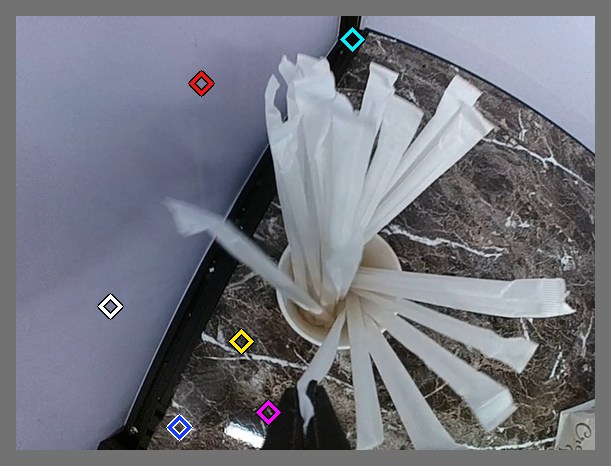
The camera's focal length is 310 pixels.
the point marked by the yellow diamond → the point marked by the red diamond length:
0.242 meters
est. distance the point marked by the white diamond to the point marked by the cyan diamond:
0.501 meters
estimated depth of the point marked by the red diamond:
0.213 meters
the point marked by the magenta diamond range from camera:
0.278 meters
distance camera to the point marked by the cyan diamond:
0.436 meters
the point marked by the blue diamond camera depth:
0.270 meters
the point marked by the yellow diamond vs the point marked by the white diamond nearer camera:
the point marked by the white diamond
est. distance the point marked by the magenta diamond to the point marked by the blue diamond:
0.101 meters
